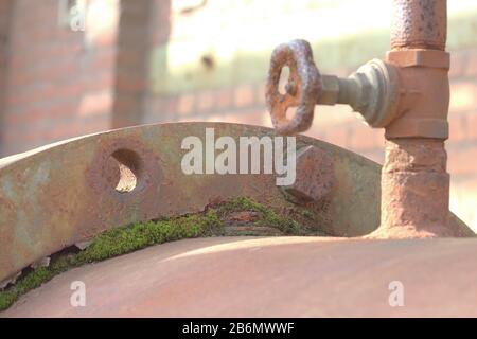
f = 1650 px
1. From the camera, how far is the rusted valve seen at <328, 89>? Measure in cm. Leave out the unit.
109.8
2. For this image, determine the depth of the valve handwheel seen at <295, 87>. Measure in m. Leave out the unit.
1.099
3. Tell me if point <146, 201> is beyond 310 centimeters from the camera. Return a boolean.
false
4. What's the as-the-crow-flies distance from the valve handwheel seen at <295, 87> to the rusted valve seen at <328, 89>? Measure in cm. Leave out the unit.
2.2
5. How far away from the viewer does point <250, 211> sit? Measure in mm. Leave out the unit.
1301
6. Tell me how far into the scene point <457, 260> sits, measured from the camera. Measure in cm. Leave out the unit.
98.6
